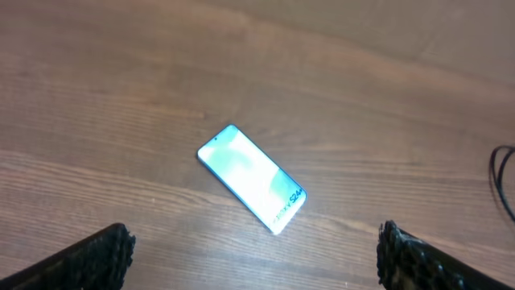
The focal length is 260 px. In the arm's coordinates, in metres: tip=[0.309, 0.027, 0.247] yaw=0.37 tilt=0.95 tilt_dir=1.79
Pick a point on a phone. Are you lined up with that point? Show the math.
Phone: pixel (265, 188)
Spot straight below the gripper: (214, 267)
Error right in the image ≈ 0.064 m
Error up in the image ≈ 0.101 m
Image right, in the arm's axes = (cos(yaw), sin(yaw)) = (cos(0.37), sin(0.37)) = (0.932, 0.362)
Image up, in the arm's axes = (-sin(yaw), cos(yaw)) = (-0.362, 0.932)
Move = error right × image right + error up × image up = 0.064 × (0.932, 0.362) + 0.101 × (-0.362, 0.932) = (0.023, 0.117) m
New position = tip + move = (0.309, 0.027) + (0.023, 0.117) = (0.332, 0.144) m
Distance to move = √(0.023² + 0.117²) = 0.119 m
Lined up (within 0.02 m)? 0.119 ≥ 0.02, so no
